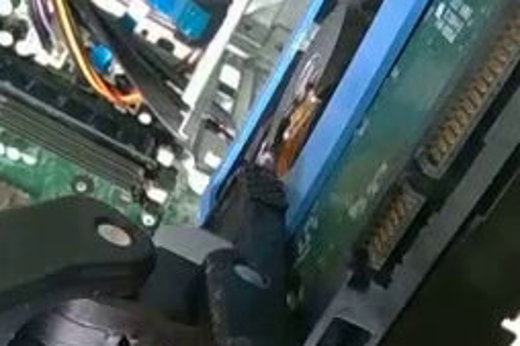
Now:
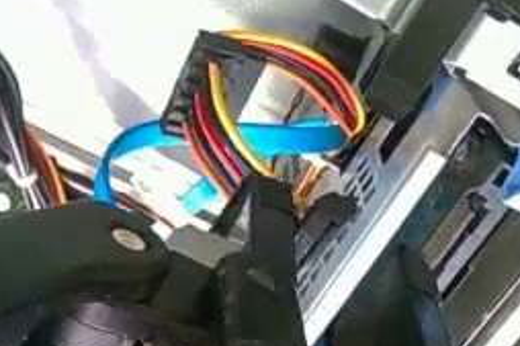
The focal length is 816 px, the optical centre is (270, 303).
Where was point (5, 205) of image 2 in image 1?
[7, 9]
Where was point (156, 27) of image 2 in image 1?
out of view
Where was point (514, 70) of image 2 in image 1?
out of view
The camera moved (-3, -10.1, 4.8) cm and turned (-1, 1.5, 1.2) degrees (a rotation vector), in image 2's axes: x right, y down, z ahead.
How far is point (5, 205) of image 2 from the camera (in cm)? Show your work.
Match in image 1: (7, 9)
Lens distortion: small
With the camera's turn undone = (7, 9) rotated by (1, -1.5, -1.2) degrees = (-25, -4)
Parallax in y = -4 - 205 = -209 px
Pixels from centre = -4 - 303 = -307 px
Depth = (focal length * move down - pixels from centre * move ahead) / parallax = (816 * (-10.1) - (-307) * 4.8) / (-209) = (-8241.6 - (-1473.6)) / (-209) = -6768 / (-209) = 32.4 cm
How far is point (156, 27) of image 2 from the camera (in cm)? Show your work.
Match in image 1: out of view, so can't triangulate
Depth ≈ 30.5 cm
